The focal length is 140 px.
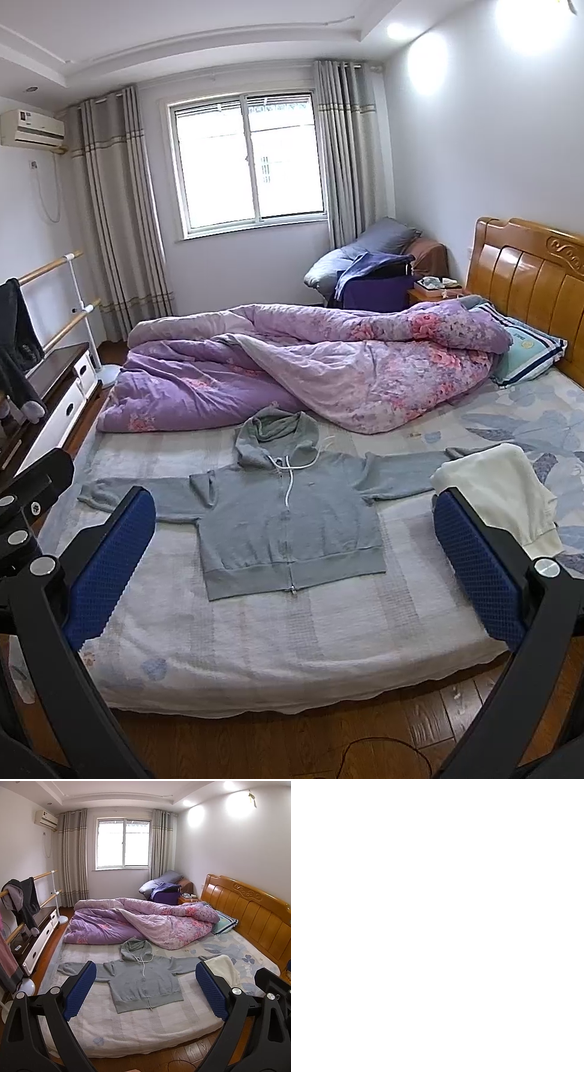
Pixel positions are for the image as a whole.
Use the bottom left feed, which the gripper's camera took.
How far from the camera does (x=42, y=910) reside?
7.014ft

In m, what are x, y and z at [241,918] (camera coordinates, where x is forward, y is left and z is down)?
(1.451, -1.242, -0.100)

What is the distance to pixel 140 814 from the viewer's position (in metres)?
2.860

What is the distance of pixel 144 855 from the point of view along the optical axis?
11.384 ft

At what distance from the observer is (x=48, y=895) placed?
2.555 metres

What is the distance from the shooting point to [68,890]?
10.285ft

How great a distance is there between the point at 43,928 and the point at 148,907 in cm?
170.0

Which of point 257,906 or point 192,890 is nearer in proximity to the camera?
point 257,906

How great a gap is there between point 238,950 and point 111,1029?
137.9 cm

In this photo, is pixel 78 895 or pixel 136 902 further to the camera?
pixel 78 895

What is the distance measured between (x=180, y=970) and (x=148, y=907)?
0.939m

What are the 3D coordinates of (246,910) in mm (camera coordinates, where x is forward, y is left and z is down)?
(1385, -1270, -194)

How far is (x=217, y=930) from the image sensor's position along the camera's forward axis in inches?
59.42

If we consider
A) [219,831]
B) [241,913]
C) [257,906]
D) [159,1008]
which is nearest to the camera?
[159,1008]

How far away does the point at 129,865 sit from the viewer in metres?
3.512

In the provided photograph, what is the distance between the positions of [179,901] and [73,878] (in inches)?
105.42

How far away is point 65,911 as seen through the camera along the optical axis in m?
3.153
